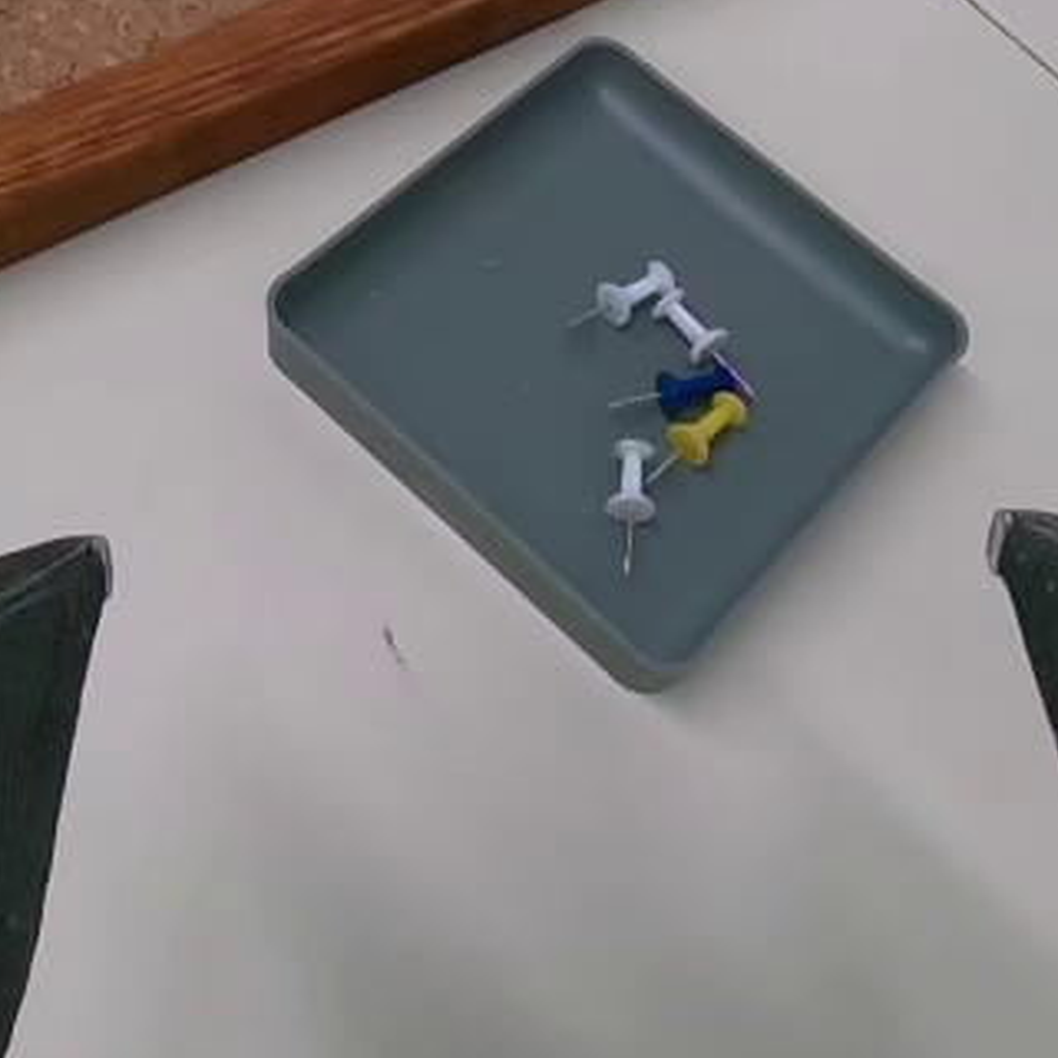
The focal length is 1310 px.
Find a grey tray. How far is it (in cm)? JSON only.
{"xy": [418, 325], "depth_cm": 22.6}
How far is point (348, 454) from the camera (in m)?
0.216
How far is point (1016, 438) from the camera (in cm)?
24.1
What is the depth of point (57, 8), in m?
0.233
